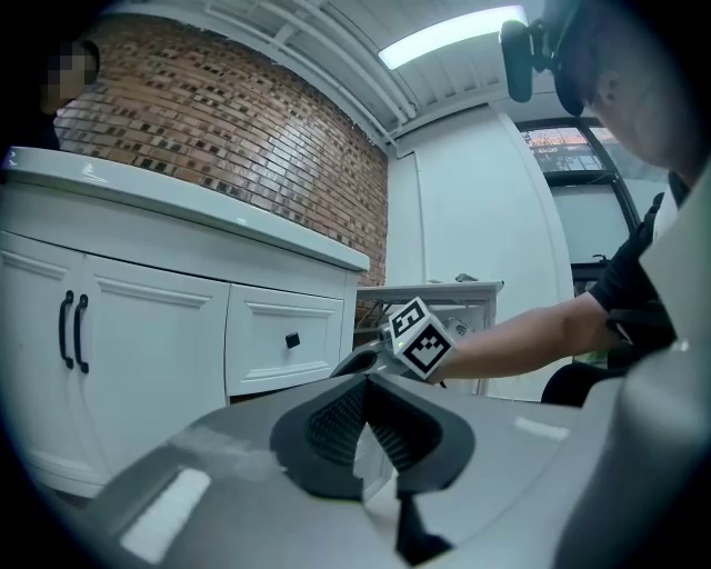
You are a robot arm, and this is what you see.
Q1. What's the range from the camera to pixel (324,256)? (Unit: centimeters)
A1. 41.3 cm

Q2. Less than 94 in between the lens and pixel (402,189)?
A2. yep

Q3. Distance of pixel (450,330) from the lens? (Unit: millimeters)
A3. 665 mm

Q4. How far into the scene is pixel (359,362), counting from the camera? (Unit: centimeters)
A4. 27.4 cm

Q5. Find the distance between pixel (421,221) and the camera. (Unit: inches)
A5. 54.3 in

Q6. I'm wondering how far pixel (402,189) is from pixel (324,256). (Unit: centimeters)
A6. 155.2 cm

